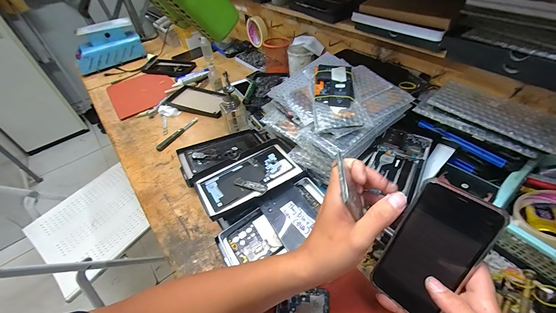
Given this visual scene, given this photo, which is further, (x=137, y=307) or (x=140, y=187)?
(x=140, y=187)

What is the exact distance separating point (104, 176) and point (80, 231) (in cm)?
21.7

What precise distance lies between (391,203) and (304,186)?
0.215 meters

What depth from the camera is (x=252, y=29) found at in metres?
0.843

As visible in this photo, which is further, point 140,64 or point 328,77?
point 140,64

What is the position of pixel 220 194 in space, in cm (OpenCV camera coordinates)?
(-9.8, 6.5, 42.5)

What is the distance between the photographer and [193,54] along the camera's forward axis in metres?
0.973

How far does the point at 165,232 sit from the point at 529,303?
20.96 inches

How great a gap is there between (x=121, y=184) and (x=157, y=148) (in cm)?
41.7

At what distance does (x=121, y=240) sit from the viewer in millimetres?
739

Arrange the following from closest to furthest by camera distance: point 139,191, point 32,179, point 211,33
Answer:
point 211,33 < point 139,191 < point 32,179

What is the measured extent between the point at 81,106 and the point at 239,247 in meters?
2.014

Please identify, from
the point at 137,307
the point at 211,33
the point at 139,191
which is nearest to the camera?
the point at 137,307

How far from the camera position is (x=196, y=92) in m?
0.736

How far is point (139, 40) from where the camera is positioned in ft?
3.096

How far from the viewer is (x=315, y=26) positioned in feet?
2.173

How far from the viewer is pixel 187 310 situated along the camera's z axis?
29.1cm

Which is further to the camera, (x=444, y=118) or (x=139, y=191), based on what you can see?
(x=139, y=191)

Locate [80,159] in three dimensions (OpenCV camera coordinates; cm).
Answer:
(-118.8, 1.7, 149.3)

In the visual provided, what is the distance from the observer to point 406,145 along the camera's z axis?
1.357 feet

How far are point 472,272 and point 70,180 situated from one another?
5.863 feet

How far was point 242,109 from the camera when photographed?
1.875 feet

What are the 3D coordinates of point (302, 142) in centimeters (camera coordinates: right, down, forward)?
(4.3, -2.4, 43.1)
